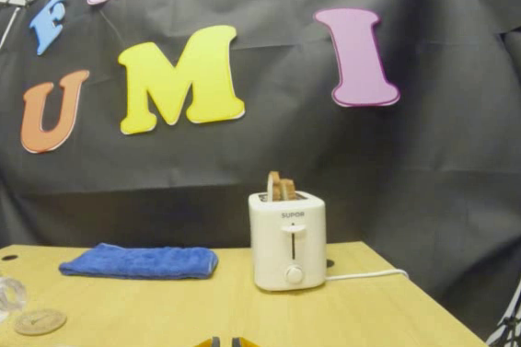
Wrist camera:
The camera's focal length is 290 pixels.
The width of the white toaster seen at column 287, row 222 is 12.5 centimeters.
The estimated distance from the round coaster seen at column 41, row 321 to the white toaster seen at column 287, row 222 is 43.6 centimeters.
Looking at the white toaster seen at column 287, row 222 and the blue cloth seen at column 107, row 261, what sits nearer the lens is the white toaster.
